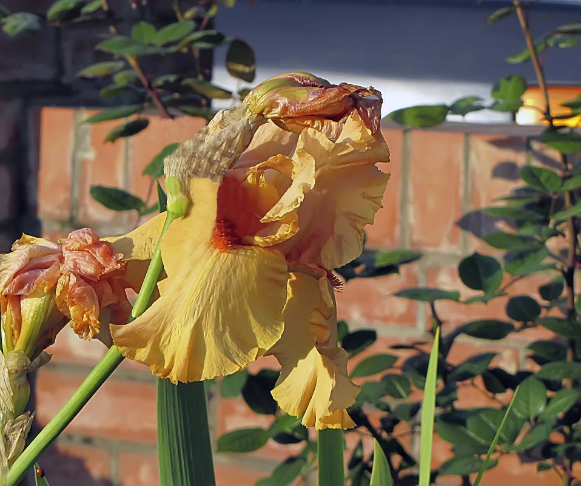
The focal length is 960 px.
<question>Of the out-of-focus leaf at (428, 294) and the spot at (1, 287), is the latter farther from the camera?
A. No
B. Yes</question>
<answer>A</answer>
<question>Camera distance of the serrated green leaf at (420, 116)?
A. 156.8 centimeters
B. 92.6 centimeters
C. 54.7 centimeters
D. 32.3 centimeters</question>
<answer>C</answer>
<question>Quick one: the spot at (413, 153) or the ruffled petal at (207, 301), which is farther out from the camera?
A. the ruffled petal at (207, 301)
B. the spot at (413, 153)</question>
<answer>B</answer>
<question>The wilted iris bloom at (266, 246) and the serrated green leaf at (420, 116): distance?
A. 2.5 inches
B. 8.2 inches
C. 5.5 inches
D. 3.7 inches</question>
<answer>B</answer>
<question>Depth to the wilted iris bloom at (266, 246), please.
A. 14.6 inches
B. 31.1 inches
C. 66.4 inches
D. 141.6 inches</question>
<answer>A</answer>
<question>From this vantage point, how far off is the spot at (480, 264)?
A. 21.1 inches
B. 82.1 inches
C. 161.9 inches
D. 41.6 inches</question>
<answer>A</answer>
